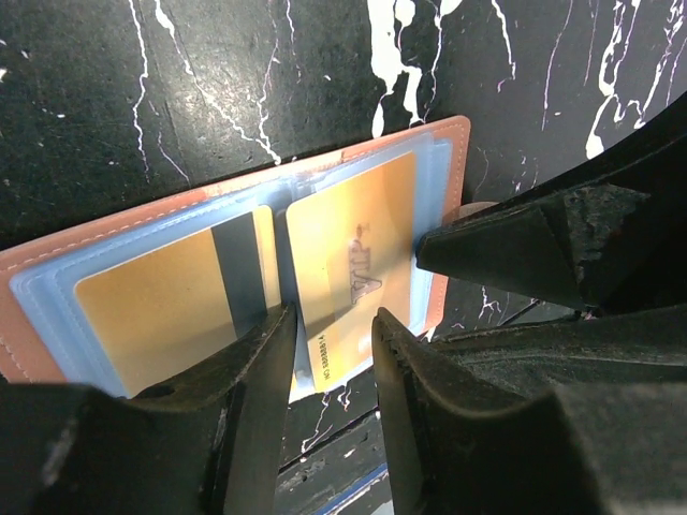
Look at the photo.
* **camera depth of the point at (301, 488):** 23 centimeters.
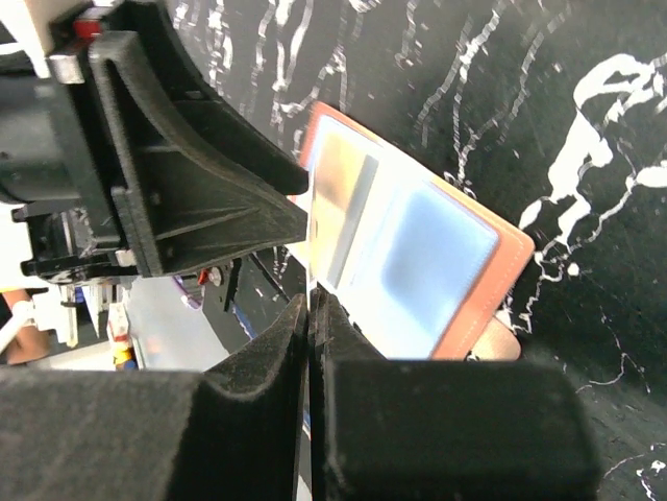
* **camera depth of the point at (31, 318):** 123 centimeters.
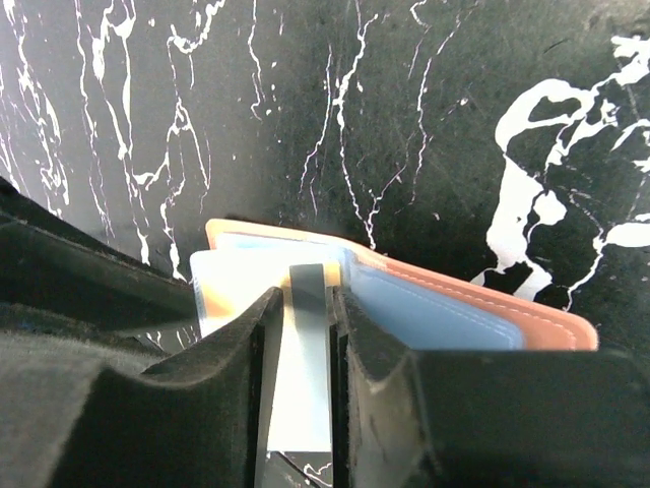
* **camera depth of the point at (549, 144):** 10 centimeters.
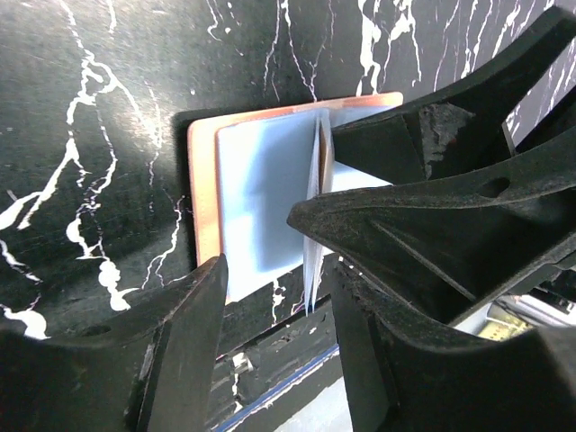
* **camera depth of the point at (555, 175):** 10 centimeters.
